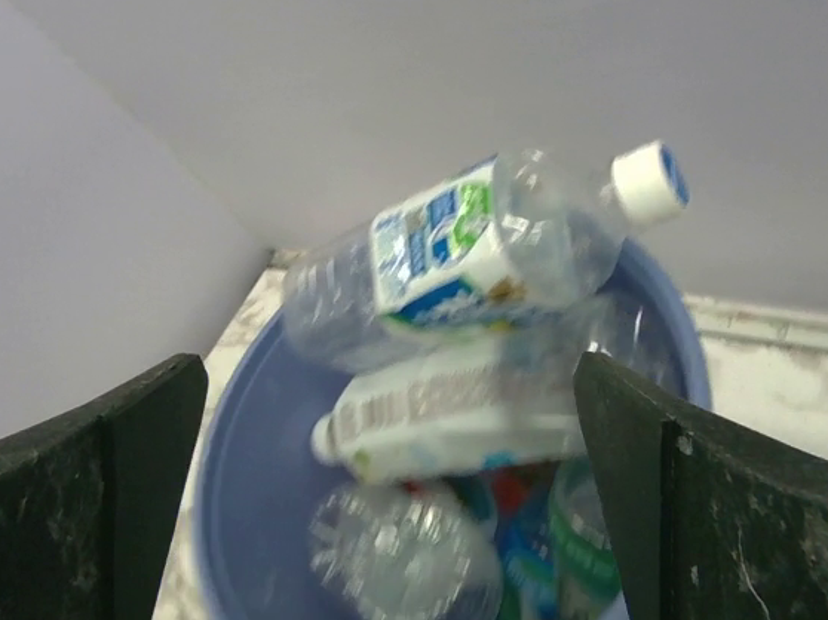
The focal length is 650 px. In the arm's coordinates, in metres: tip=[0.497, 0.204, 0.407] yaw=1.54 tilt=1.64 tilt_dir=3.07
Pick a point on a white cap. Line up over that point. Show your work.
White cap: pixel (649, 183)
Going straight down, the gripper lands at: (587, 583)
Gap right in the image ≈ 0.073 m
Gap up in the image ≈ 0.098 m
Image right, in the arm's axes = (cos(yaw), sin(yaw)) = (cos(1.54), sin(1.54)) = (0.031, 1.000)
Image up, in the arm's axes = (-sin(yaw), cos(yaw)) = (-1.000, 0.031)
Move = gap right × image right + gap up × image up = 0.073 × (0.031, 1.000) + 0.098 × (-1.000, 0.031) = (-0.096, 0.076) m
Goal = tip + move = (0.497, 0.204) + (-0.096, 0.076) = (0.401, 0.280) m
Length of the move = √((-0.096)² + 0.076²) = 0.122 m
Lined up before the move (within 0.02 m)? 0.122 ≥ 0.02, so no
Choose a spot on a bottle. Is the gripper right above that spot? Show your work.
Bottle: pixel (474, 258)
Going straight down, the gripper lands at: (587, 583)
Gap right in the image ≈ 0.002 m
Gap up in the image ≈ 0.093 m
Image right, in the arm's axes = (cos(yaw), sin(yaw)) = (cos(1.54), sin(1.54)) = (0.031, 1.000)
Image up, in the arm's axes = (-sin(yaw), cos(yaw)) = (-1.000, 0.031)
Move = gap right × image right + gap up × image up = 0.002 × (0.031, 1.000) + 0.093 × (-1.000, 0.031) = (-0.093, 0.005) m
Goal = tip + move = (0.497, 0.204) + (-0.093, 0.005) = (0.404, 0.209) m
Length of the move = √((-0.093)² + 0.005²) = 0.093 m
Lined up (within 0.02 m)? 0.093 ≥ 0.02, so no
